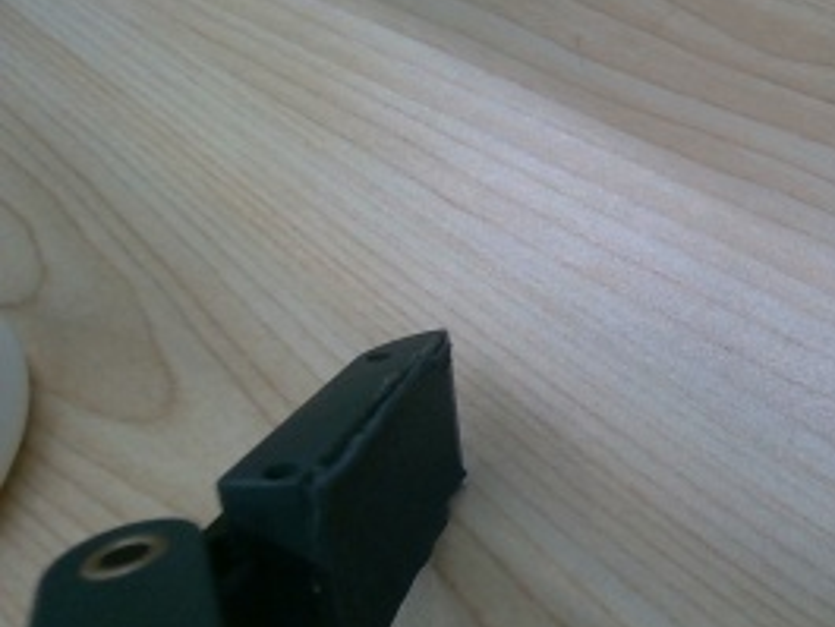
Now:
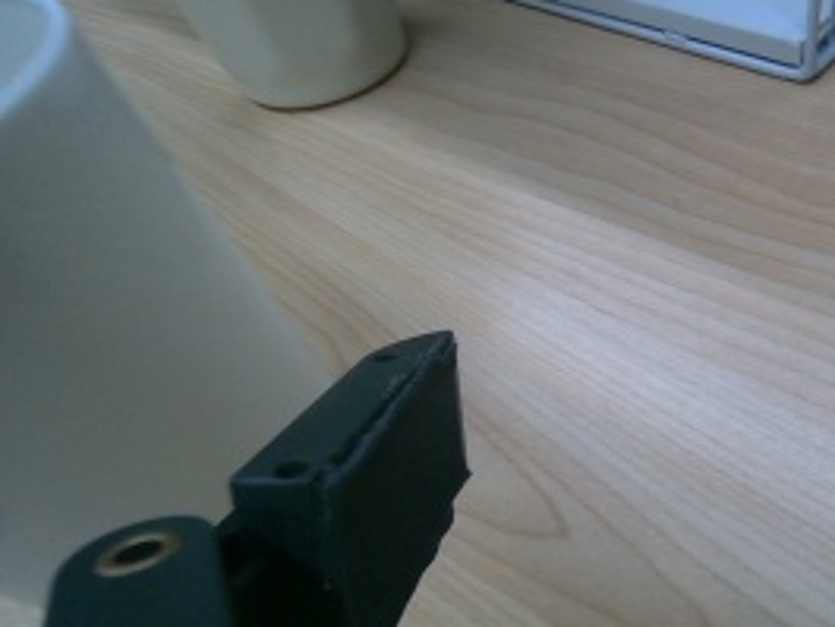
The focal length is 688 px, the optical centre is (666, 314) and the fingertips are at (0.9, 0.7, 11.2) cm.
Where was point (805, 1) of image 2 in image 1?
out of view
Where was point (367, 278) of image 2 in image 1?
[104, 133]
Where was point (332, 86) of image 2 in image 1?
out of view
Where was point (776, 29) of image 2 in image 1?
out of view
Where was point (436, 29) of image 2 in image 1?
out of view
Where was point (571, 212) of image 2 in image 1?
[424, 50]
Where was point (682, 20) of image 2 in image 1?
out of view
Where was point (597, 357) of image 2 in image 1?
[434, 272]
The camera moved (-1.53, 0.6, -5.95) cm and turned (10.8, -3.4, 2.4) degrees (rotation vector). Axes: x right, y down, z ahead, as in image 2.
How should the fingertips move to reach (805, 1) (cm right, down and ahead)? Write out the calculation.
Same point in image 1: out of view, so can't triangulate
Depth ~ 26.2 cm
Right of the camera = (x - centre x) * depth / focal length = (805 - 666) * 26.2 / 688 = 5.3 cm
Down from the camera = (y - centre y) * depth / focal length = (1 - 314) * 26.2 / 688 = -11.9 cm
Offset = (right, down, depth) - fingertips = (5.3, -11.9, 26.2) - (0.9, 0.7, 11.2) = (4.4, -12.6, 15.0) cm
Between the fingers? no
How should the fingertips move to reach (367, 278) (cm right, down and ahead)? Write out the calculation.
Same point in image 1: (104, 133)
Lens distortion: small
Without the rotation = (104, 133) rotated by (-10.8, 3.4, -2.4) degrees = (179, 292)
Shift in x = 179 - 367 = -188 px
Pixels from centre = 179 - 666 = -487 px
Depth = (focal length * move right - pixels from centre * move ahead) / shift = (688 * (-1.53) - (-487) * (-5.95)) / (-188) = (-1052.64 - 2897.65) / (-188) = -3950.29 / (-188) = 21.0 cm
Right of the camera = (x - centre x) * depth / focal length = (367 - 666) * 21.0 / 688 = -9.1 cm
Down from the camera = (y - centre y) * depth / focal length = (278 - 314) * 21.0 / 688 = -1.1 cm
Offset = (right, down, depth) - fingertips = (-9.1, -1.1, 21.0) - (0.9, 0.7, 11.2) = (-10.0, -1.8, 9.8) cm
Between the fingers? no
